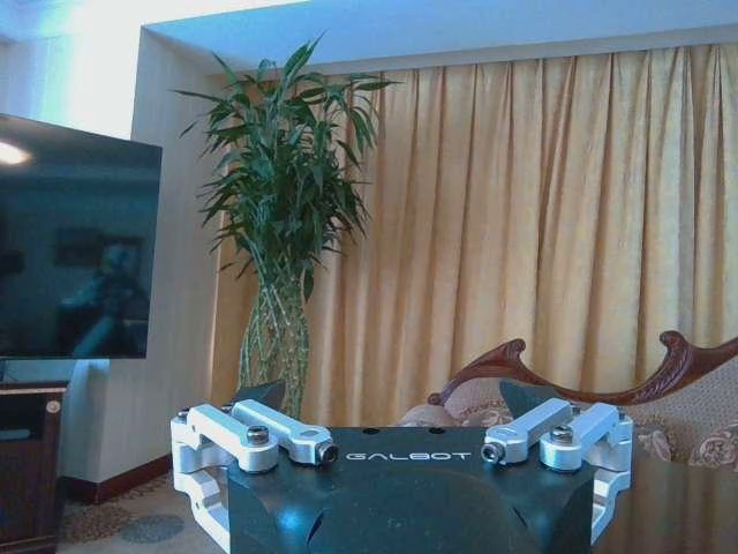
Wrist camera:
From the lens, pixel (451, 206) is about 2.49 m away.
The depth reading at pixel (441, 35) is 2.17 m.
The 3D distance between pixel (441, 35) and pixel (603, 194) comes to 1.13 m.
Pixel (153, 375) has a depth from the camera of 2.40 m.
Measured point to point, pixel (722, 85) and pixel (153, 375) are 3.19 m apart.
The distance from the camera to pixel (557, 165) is 2.35 m.
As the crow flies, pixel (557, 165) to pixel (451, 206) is 0.58 m.
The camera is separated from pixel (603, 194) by 2.29 m.
